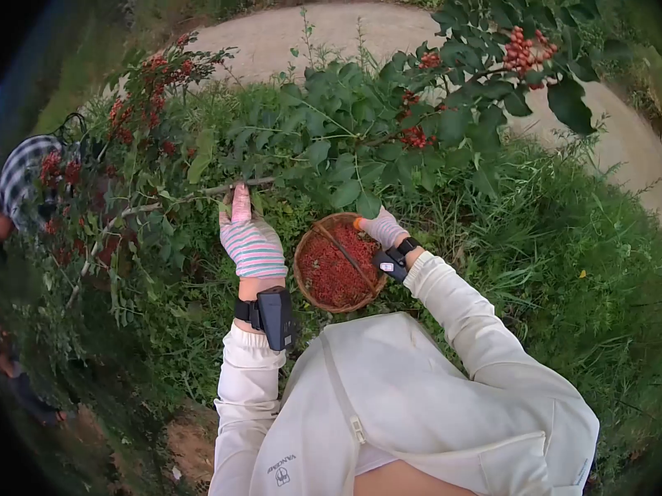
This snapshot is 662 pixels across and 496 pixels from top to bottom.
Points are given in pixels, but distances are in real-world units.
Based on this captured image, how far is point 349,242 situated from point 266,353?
90.9 cm

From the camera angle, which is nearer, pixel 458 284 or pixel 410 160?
pixel 410 160

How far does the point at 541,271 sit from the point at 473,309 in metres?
0.905

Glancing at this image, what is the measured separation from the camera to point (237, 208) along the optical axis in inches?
11.57

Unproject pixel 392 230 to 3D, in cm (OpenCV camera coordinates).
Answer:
(12.0, -3.5, 48.4)

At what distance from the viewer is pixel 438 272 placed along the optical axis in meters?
0.403

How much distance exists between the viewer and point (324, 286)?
1.162 metres

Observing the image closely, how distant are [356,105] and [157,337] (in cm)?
150.6

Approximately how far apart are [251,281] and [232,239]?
0.180ft

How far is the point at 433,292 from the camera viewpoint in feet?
1.298

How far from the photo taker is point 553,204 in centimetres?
90.1

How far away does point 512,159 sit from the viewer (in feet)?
3.106

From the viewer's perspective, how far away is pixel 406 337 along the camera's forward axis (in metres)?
0.385

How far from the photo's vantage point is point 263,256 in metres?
0.296

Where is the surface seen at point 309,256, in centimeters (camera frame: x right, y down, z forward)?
(-10.2, 3.8, 119.7)

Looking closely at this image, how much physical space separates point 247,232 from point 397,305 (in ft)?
3.449

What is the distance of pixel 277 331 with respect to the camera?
0.262 metres

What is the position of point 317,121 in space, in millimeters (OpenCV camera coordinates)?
(-14, -117, 214)

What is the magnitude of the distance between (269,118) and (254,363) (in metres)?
0.297
